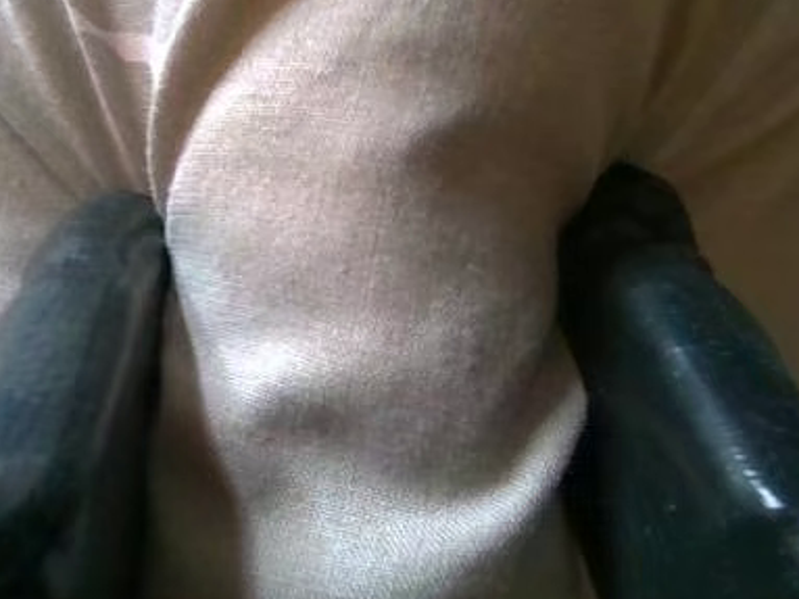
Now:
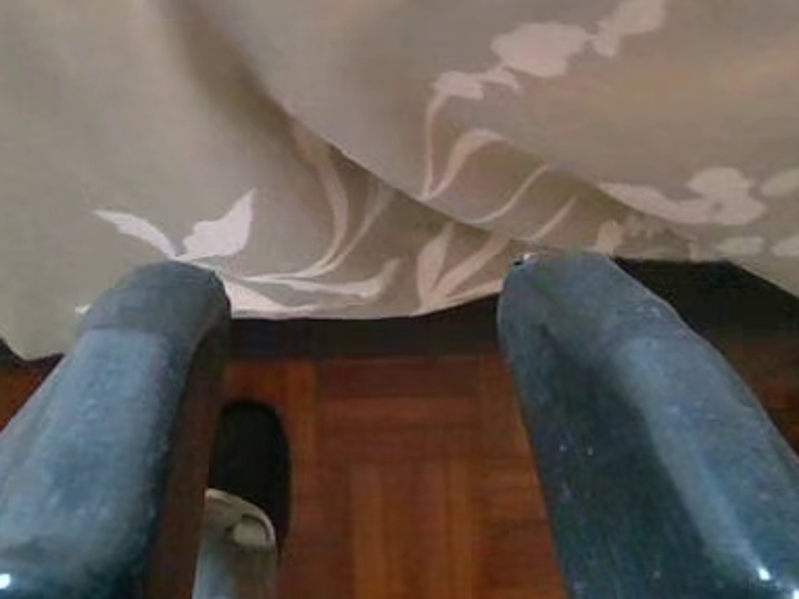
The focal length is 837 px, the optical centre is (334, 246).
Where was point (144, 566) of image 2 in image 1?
on the gripper
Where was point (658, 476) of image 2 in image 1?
on the gripper
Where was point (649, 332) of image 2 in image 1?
on the gripper
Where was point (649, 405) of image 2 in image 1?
on the gripper
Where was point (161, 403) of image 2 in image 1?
on the gripper
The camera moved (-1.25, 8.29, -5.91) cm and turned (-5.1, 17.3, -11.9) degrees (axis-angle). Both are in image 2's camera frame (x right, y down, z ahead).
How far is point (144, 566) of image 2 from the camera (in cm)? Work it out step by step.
Same point in image 1: it moves with the camera, so can't triangulate
Estimated depth ≈ 5.7 cm
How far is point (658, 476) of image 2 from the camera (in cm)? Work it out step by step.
Same point in image 1: it moves with the camera, so can't triangulate
Estimated depth ≈ 6.2 cm
